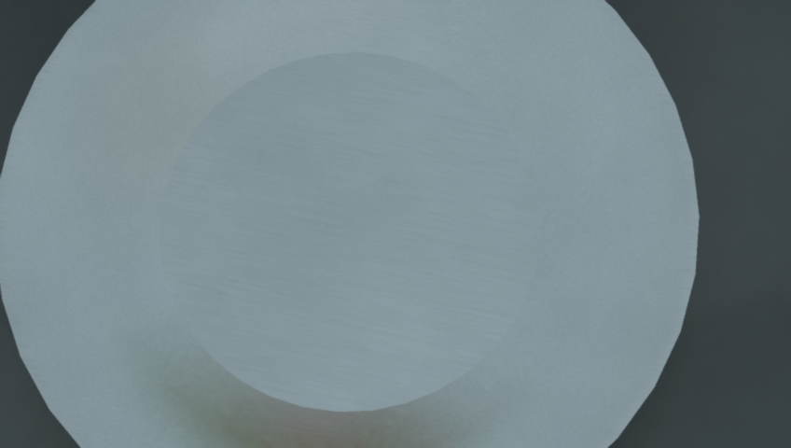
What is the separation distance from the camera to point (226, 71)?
407mm

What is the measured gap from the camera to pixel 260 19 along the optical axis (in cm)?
40.9

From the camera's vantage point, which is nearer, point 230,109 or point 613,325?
point 613,325

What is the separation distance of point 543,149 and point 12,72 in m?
0.169

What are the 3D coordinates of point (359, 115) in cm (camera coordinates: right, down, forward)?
(-1.1, -3.4, 40.5)

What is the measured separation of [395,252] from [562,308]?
5.2 centimetres

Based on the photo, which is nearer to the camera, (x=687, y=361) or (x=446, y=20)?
(x=687, y=361)

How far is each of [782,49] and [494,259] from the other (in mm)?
117

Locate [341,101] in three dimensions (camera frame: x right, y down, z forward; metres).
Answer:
(-0.017, -0.038, 0.407)

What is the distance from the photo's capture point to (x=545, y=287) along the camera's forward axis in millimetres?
385

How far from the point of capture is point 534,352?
376 mm

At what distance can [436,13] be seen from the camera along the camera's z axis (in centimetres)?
41.0

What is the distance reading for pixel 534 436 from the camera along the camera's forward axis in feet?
1.178

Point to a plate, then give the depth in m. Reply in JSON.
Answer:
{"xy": [347, 224], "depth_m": 0.393}

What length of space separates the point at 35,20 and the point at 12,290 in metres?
0.101

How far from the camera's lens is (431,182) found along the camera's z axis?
0.398 metres

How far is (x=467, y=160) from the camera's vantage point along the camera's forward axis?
15.75 inches
